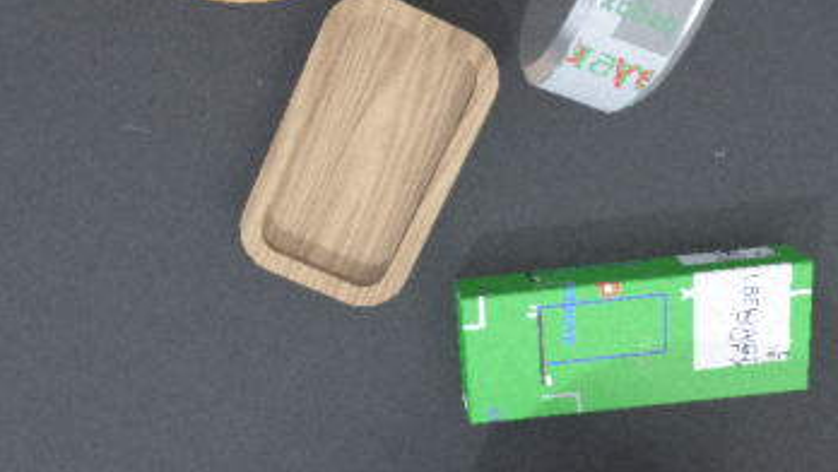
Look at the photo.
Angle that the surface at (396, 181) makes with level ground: 0 degrees
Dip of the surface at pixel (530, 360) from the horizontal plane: 0 degrees
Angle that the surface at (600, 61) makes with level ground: 43 degrees
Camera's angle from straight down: 16 degrees
